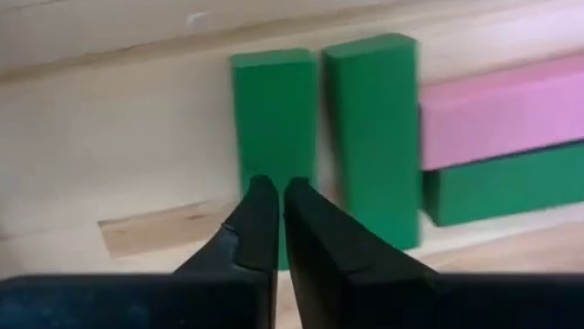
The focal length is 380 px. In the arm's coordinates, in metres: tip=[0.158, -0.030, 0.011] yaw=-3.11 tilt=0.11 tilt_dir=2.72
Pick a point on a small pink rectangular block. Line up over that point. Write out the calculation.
Small pink rectangular block: at (542, 104)
Where the gripper would land: (270, 157)
Gap right in the image ≈ 0.080 m
Gap up in the image ≈ 0.021 m
Image right, in the arm's axes = (cos(yaw), sin(yaw)) = (cos(-3.11), sin(-3.11)) = (-1.000, -0.032)
Image up, in the arm's axes = (-sin(yaw), cos(yaw)) = (0.032, -1.000)
Move = gap right × image right + gap up × image up = 0.080 × (-1.000, -0.032) + 0.021 × (0.032, -1.000) = (-0.079, -0.024) m
Target = tip + move = (0.158, -0.030) + (-0.079, -0.024) = (0.079, -0.054) m
Distance to move = √((-0.079)² + (-0.024)²) = 0.083 m
Lined up before the move (within 0.02 m)? 0.083 ≥ 0.02, so no
